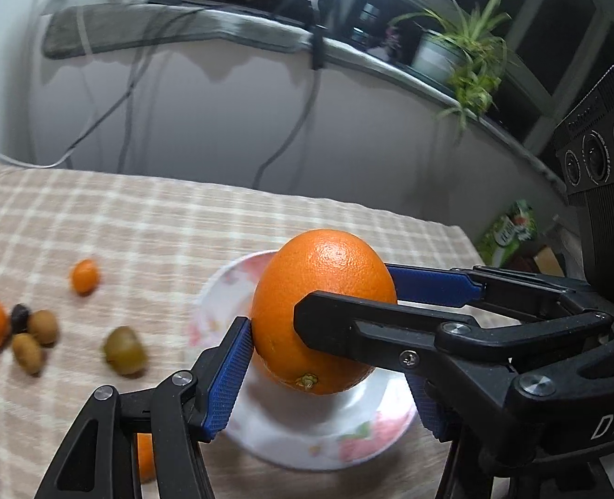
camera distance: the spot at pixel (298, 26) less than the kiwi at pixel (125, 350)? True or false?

False.

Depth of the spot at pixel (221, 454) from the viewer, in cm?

14.3cm.

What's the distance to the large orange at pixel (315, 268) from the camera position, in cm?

9.8cm.

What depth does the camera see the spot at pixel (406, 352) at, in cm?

6.1cm.

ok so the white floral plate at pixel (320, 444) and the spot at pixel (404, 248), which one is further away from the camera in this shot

The spot at pixel (404, 248).

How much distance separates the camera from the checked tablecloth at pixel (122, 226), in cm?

23.8cm.

